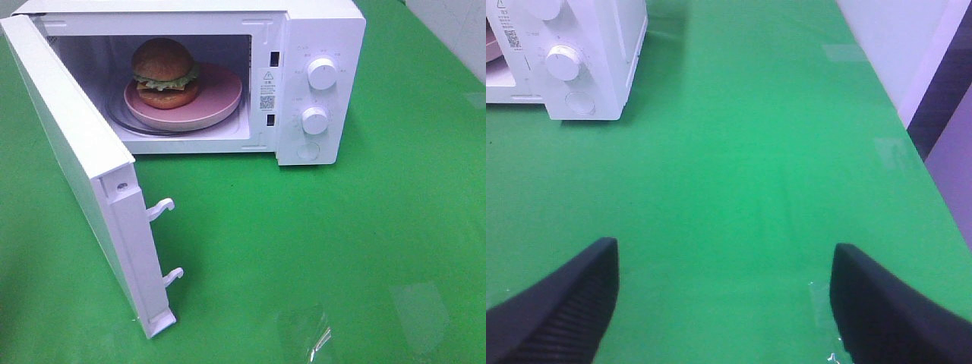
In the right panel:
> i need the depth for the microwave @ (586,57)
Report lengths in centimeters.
Estimated at 44 centimeters.
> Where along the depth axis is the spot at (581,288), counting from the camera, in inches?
Maybe 3 inches.
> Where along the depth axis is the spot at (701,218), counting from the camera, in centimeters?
Roughly 42 centimeters.
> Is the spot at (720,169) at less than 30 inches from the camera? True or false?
True
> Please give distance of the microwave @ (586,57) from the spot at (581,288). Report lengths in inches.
I'd say 16 inches.
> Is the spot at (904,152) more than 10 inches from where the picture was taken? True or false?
True
